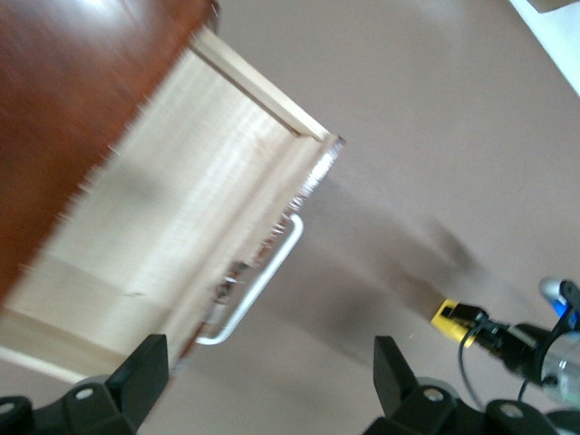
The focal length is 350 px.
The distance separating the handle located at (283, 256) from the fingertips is 34.6 centimetres.
